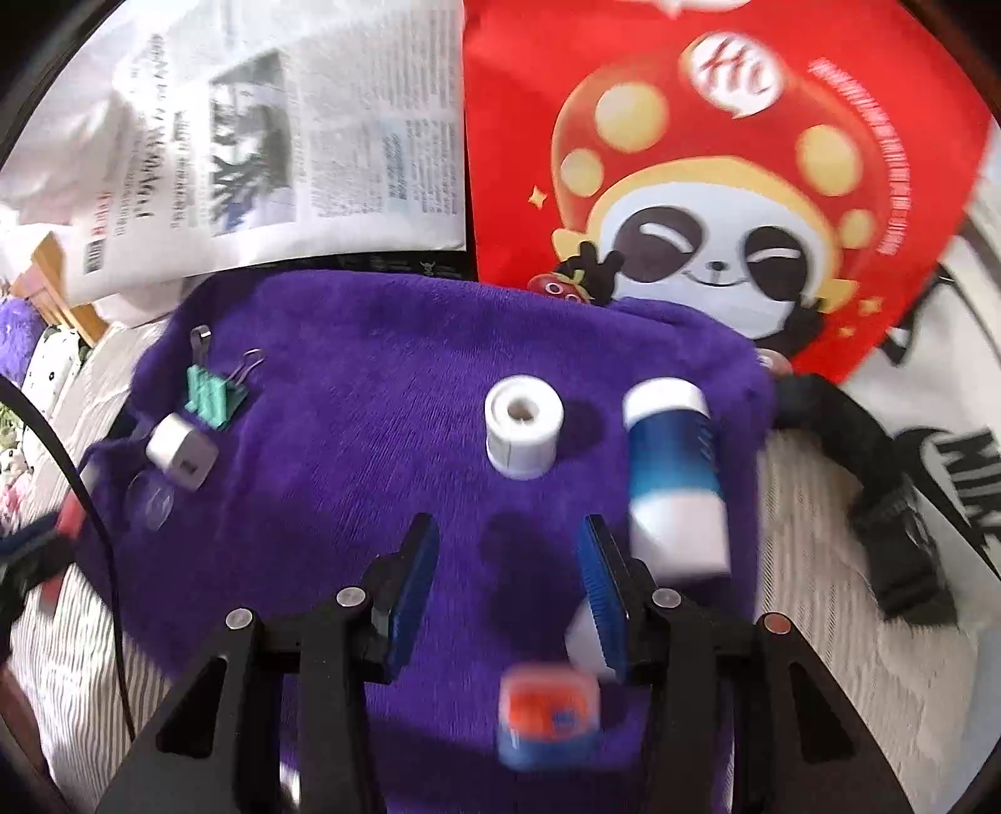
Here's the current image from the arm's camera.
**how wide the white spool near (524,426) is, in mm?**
27 millimeters

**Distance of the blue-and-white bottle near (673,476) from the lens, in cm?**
12.4 centimeters

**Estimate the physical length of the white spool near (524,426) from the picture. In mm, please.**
42 millimeters

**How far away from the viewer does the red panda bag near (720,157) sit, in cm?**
10.0 centimeters

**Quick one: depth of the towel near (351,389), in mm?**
181 millimeters

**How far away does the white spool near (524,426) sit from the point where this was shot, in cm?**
13.8 centimeters

